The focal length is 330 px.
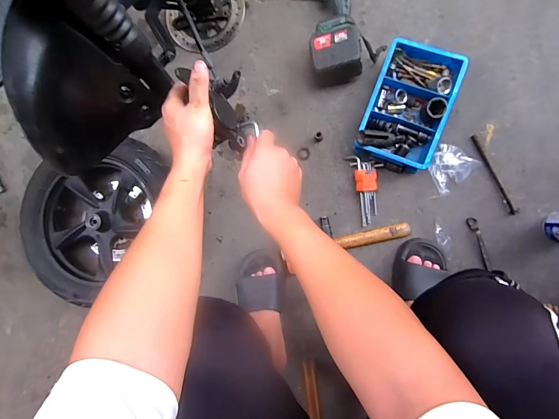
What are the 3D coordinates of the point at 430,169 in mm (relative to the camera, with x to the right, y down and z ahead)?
(347, -92, 748)

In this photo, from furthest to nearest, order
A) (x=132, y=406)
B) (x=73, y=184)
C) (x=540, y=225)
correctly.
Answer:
(x=73, y=184)
(x=540, y=225)
(x=132, y=406)

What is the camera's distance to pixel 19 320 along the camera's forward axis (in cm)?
96.2

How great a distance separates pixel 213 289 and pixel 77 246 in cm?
37.4

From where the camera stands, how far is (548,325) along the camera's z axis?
0.307 metres

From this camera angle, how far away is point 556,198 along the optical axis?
27.90 inches

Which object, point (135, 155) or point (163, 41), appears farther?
point (135, 155)

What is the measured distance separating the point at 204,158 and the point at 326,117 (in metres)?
0.472

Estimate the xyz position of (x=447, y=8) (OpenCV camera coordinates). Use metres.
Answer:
(0.394, -0.471, 0.763)

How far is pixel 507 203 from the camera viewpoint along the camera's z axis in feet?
2.390

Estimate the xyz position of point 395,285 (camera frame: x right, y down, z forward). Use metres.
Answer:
(0.273, 0.179, 0.763)

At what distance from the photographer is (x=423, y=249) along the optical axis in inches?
28.89

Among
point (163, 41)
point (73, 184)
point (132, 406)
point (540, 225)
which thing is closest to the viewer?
point (132, 406)

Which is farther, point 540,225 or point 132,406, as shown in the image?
point 540,225

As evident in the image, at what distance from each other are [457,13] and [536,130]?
323 mm

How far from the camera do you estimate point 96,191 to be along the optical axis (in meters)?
0.896

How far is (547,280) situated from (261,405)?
67.2 centimetres

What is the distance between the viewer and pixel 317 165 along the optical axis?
81.4cm

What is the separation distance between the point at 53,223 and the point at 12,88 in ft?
1.702

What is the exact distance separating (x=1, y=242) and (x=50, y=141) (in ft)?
2.528

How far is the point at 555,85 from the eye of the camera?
723mm

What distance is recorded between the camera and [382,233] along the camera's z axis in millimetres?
760
